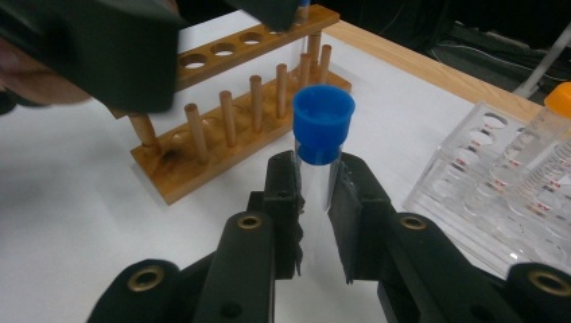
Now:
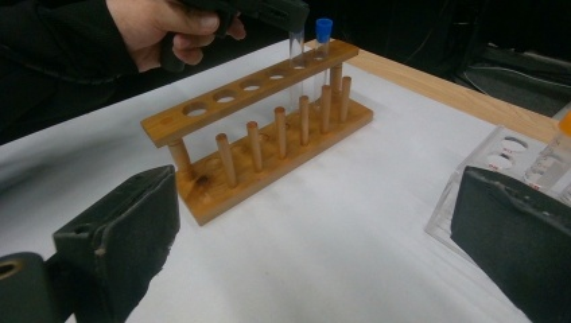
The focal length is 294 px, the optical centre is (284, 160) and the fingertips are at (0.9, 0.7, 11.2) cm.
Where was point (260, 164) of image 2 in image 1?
[234, 138]
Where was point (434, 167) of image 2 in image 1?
[411, 142]
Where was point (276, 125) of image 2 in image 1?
[251, 96]
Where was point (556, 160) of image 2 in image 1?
[534, 137]
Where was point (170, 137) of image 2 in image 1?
[130, 108]
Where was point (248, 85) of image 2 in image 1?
[220, 50]
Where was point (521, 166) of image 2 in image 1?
[501, 142]
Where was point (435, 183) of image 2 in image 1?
[413, 159]
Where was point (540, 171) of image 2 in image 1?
[520, 148]
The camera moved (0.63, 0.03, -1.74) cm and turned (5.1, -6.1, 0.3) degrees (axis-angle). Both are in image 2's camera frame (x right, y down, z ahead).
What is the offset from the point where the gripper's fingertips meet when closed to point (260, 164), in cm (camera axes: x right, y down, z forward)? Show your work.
In image 1: (234, 138)
Lens distortion: small
With the camera's turn undone = (234, 138) rotated by (-5.1, 6.1, -0.3) degrees = (266, 165)
Disparity in x = 266 - 260 = 6 px, too small to triangulate
Depth ≈ 28.7 cm
Right of the camera = (x - centre x) × depth / focal length = (260 - 284) × 28.7 / 294 = -2.3 cm
Down from the camera = (y - centre y) × depth / focal length = (164 - 160) × 28.7 / 294 = 0.4 cm
Offset = (right, down, depth) - fingertips = (-2.3, 0.4, 28.7) - (0.9, 0.7, 11.2) = (-3.2, -0.3, 17.5) cm
Is that point where the fingertips would close? no
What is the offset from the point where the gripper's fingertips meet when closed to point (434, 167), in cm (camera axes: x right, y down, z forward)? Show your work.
In image 1: (411, 142)
Lens distortion: small
With the camera's turn undone = (411, 142) rotated by (-5.1, 6.1, -0.3) degrees = (450, 167)
Disparity in x = 450 - 434 = 16 px
Pixels from centre = 450 - 284 = 166 px
Depth = (focal length × move right - pixels from centre × move ahead) / disparity = (294 × 0.63 - 166 × (-1.74)) / 16 = (185.22 - (-288.84)) / 16 = 474.06 / 16 = 29.6 cm
Right of the camera = (x - centre x) × depth / focal length = (434 - 284) × 29.6 / 294 = 15.1 cm
Down from the camera = (y - centre y) × depth / focal length = (167 - 160) × 29.6 / 294 = 0.7 cm
Offset = (right, down, depth) - fingertips = (15.1, 0.7, 29.6) - (0.9, 0.7, 11.2) = (14.2, 0.0, 18.4) cm
Is that point where the fingertips would close? no
